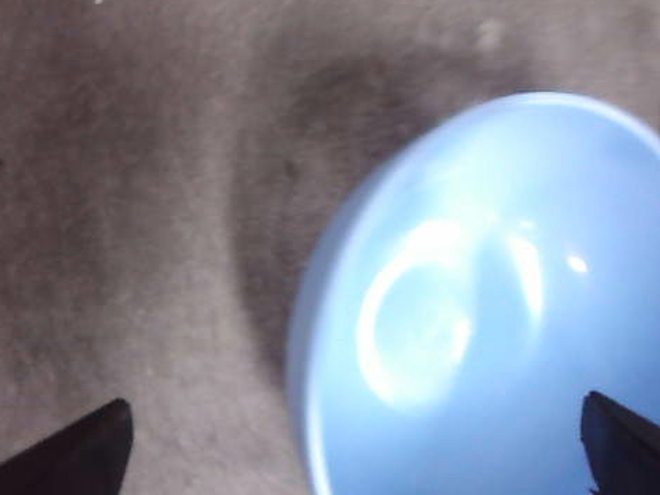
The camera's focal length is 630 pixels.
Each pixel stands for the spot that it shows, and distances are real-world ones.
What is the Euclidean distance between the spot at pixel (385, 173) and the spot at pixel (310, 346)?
4.2 centimetres
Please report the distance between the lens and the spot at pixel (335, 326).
17.5 centimetres
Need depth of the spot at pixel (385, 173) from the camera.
14.2 centimetres
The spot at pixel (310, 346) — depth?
12.9 centimetres
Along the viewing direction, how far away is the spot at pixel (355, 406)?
17.9 centimetres
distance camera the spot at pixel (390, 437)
18.4 centimetres
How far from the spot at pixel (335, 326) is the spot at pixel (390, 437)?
3.8 centimetres
